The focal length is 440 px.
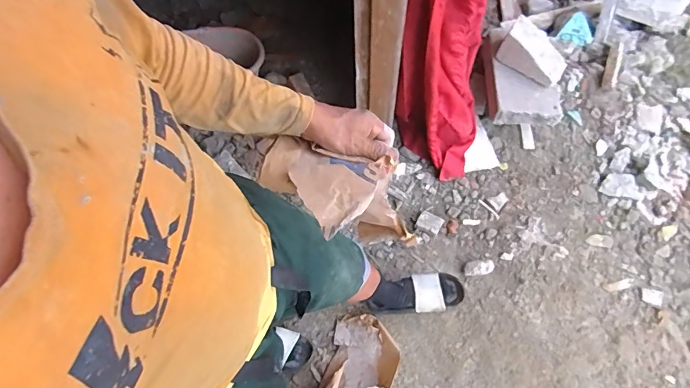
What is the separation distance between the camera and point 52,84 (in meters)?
0.210

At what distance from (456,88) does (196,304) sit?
44.20 inches

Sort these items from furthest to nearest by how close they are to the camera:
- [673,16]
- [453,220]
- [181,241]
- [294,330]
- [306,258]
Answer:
[673,16]
[453,220]
[294,330]
[306,258]
[181,241]

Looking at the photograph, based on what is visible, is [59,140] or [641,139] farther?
[641,139]

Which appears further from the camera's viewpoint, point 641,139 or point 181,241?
point 641,139

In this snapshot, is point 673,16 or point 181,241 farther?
point 673,16

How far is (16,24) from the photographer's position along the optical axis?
0.201m

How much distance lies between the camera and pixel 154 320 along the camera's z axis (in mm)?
291

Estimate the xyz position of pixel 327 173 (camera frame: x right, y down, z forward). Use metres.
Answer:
(-0.019, -0.023, 0.489)

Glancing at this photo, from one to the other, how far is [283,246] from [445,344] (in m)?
0.803

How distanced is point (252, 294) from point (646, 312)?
4.430 ft

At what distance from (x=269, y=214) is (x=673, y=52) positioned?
183.5 centimetres

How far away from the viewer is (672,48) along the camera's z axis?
66.78 inches

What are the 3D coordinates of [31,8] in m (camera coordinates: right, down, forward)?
(-0.150, -0.089, 0.211)

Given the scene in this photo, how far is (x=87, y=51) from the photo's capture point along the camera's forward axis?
0.767 ft

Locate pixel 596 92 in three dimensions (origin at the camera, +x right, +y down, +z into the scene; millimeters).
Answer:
(859, -346, 1498)

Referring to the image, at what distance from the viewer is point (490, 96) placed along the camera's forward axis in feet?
4.595

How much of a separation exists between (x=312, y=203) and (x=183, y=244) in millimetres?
192

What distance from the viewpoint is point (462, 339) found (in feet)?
4.065

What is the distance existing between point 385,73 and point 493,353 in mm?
820

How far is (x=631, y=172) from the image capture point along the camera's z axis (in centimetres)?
142.4

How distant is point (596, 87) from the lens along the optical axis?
1.502 meters

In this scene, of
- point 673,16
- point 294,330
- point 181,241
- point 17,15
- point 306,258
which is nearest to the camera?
point 17,15
